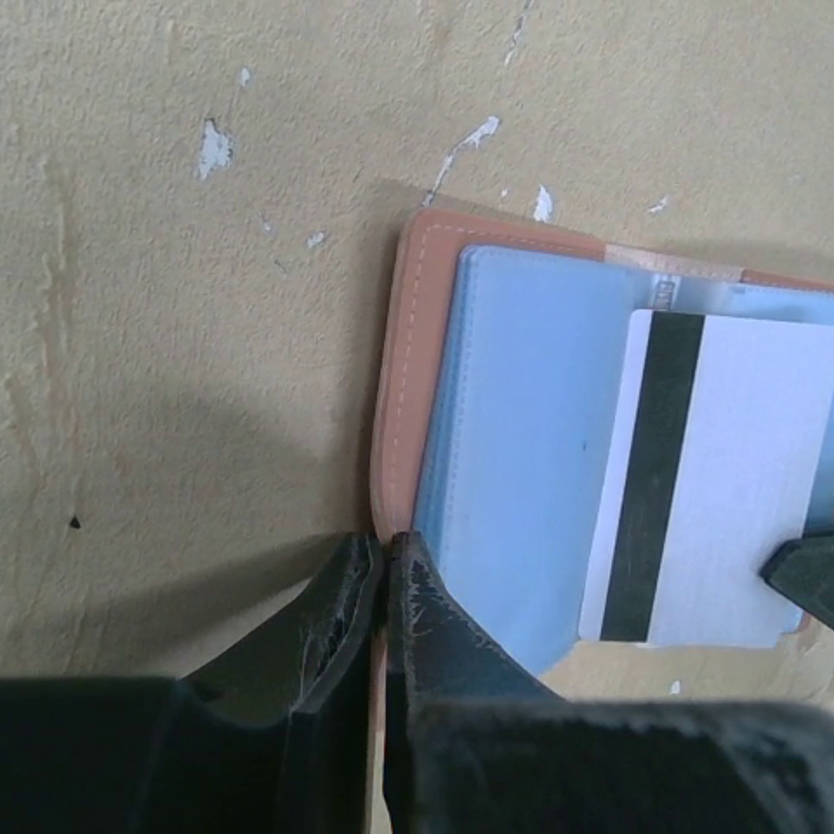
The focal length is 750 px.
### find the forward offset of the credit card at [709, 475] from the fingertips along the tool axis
3.4 centimetres.

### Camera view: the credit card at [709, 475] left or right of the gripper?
Right.

